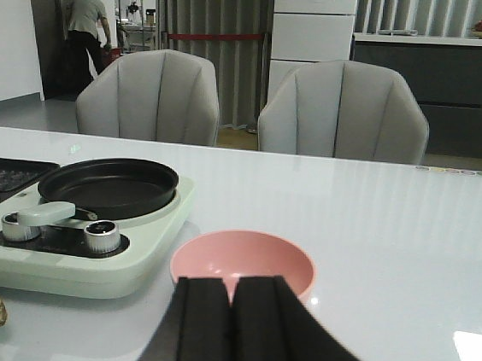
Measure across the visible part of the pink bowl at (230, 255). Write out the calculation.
Physical span ~ 13.1 cm
Edge pixels: (171, 263), (315, 268)
Span in the image = sqrt((315 - 171)**2 + (268 - 263)**2) = 144 px
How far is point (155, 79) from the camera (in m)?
1.401
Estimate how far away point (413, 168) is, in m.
0.826
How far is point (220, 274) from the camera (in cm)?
42.6
